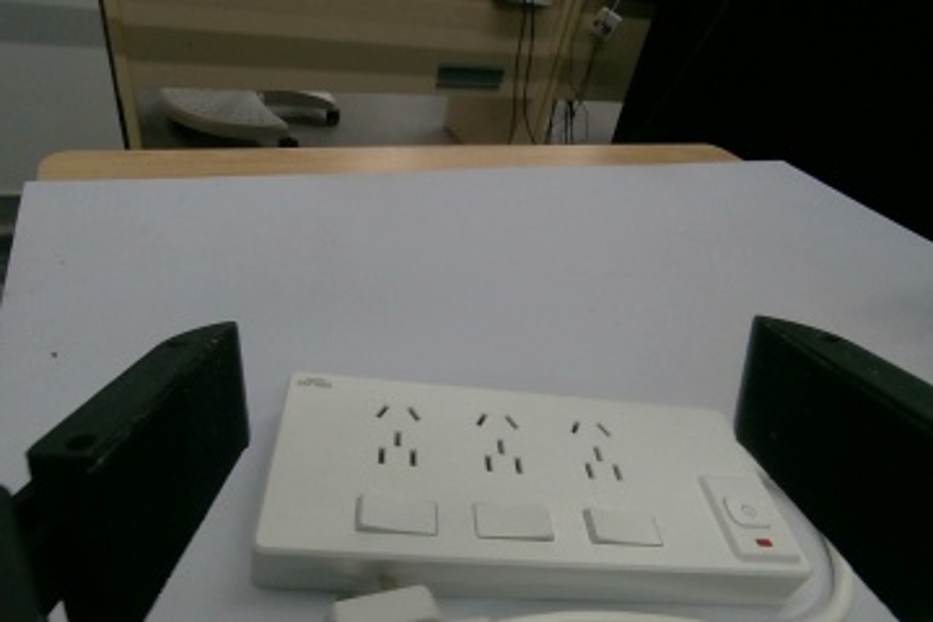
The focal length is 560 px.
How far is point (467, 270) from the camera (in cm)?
38.9
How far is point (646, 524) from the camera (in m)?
0.221
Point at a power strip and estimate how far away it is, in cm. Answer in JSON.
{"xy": [506, 488], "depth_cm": 22.4}
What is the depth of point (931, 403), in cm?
6.8
